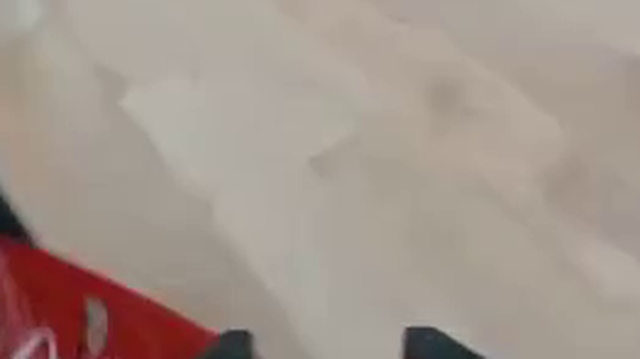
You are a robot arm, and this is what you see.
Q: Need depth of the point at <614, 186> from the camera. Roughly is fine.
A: 30 cm
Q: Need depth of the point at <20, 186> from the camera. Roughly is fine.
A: 33 cm
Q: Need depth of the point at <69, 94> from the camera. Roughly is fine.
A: 37 cm
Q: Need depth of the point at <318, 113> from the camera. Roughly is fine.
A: 34 cm
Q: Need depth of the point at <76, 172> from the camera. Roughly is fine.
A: 33 cm
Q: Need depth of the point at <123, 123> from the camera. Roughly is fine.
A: 35 cm
